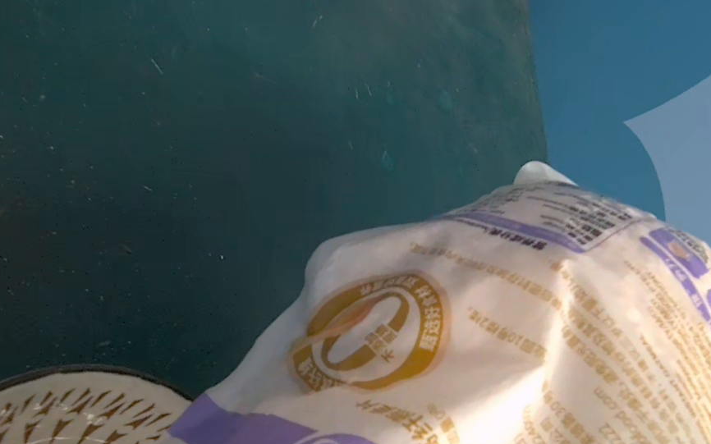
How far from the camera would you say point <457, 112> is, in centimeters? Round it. From the viewpoint of this photo, point <457, 112> is 49 centimeters away.
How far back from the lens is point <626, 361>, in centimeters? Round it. Point <626, 361> sits 12 centimeters from the camera.
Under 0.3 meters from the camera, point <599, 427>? yes
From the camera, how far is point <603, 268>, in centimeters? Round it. In camera coordinates, point <603, 268> has a depth of 13 centimeters.
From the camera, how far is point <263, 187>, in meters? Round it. Point <263, 187> lies at roughly 0.29 meters from the camera.
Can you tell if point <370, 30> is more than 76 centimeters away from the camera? no
